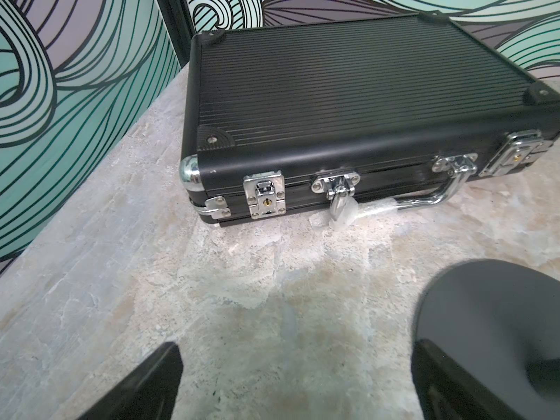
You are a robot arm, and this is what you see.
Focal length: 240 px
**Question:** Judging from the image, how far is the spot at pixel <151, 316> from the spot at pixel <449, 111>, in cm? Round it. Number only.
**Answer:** 26

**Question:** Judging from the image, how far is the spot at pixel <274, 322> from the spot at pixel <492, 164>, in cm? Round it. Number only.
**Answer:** 21

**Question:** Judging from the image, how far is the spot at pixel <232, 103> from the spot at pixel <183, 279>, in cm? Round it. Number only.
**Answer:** 13

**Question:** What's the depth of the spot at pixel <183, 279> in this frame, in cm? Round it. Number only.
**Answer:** 18

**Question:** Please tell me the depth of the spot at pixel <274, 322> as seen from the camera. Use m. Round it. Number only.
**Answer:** 0.16

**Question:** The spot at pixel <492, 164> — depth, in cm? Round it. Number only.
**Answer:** 19

